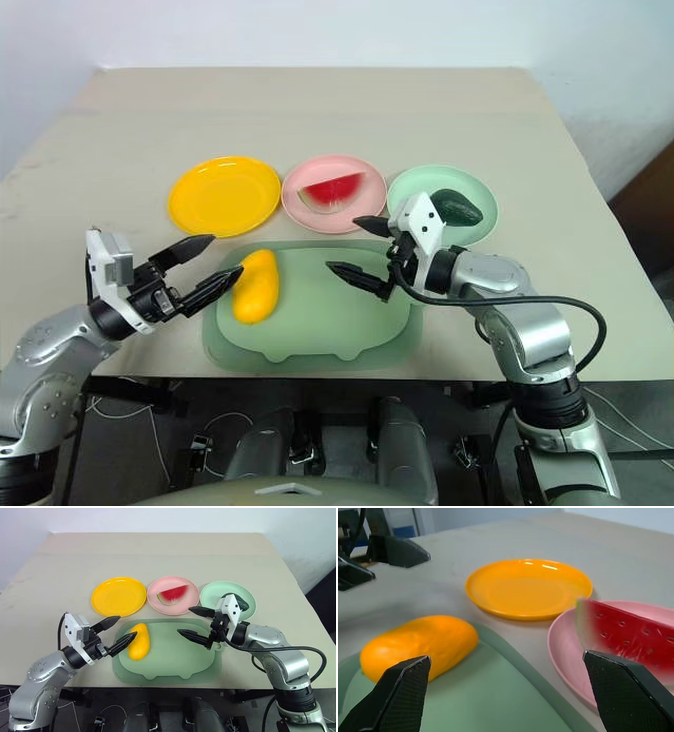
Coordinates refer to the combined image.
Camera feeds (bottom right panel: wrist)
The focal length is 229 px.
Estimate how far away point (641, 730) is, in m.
0.066
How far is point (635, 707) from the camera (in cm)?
6.9
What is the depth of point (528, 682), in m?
0.222
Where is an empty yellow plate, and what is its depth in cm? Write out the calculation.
Location: (530, 586)
Edges: (465, 590), (592, 590)
Span in the image = 592 - 465 = 127 px
Actual span ≈ 18.9 cm
Depth = focal length · actual span / span in the image = 229 · 18.9 / 127 = 34.1 cm
